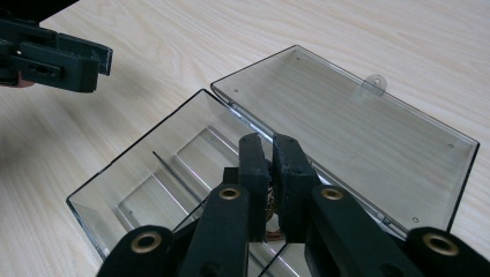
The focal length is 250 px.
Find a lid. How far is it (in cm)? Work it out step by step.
Pixel: (383, 151)
Edges: (255, 64), (458, 201)
Apparent span = √((458 − 255)² + (201 − 64)²) = 245 px
Physical span ≈ 20.8 cm
Distance from the camera = focal length × physical span / apparent span = 250 × 20.8 / 245 = 21.2 cm
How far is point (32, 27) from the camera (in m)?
0.189
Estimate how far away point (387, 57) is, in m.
0.254
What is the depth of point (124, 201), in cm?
20.4
